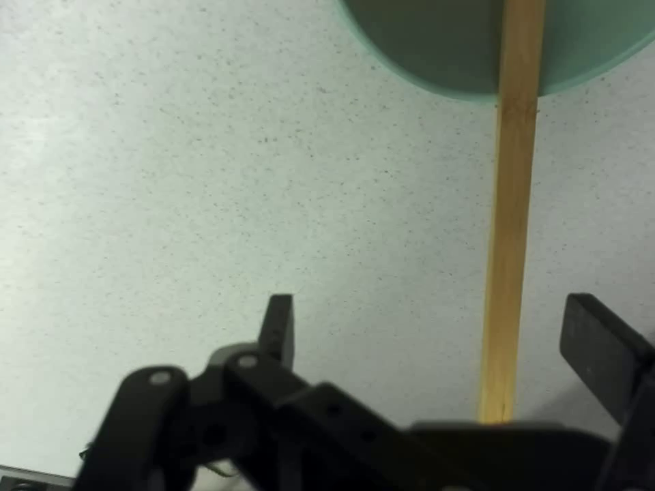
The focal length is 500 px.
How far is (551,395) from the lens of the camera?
55.2cm

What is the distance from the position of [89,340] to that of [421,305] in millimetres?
304

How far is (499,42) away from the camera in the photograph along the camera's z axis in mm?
230

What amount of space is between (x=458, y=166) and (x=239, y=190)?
156 millimetres

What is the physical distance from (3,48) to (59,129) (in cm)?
5.3

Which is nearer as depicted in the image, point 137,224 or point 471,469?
point 471,469

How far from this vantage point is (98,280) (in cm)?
41.1

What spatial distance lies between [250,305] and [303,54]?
22.5 centimetres

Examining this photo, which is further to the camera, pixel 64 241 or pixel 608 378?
pixel 64 241

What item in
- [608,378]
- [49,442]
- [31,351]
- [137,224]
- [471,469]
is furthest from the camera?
[49,442]

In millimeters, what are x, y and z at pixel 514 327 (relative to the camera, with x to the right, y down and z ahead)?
(80, 35, 214)

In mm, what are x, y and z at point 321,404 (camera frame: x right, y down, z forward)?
(-1, 30, 93)

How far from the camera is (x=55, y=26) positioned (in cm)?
28.1

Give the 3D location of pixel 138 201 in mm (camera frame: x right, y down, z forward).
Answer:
(-136, -32, 360)

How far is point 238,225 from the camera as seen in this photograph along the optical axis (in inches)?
14.94

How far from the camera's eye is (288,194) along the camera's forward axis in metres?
0.362

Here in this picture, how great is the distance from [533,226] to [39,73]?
35.5cm

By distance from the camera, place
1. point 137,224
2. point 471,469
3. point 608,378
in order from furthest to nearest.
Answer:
point 137,224 > point 608,378 > point 471,469

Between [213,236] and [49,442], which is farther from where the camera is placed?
[49,442]

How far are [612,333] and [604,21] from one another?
151 mm

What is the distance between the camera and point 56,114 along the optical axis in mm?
315

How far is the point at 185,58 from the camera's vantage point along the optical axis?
0.295 metres

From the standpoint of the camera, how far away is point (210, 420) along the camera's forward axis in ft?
0.369
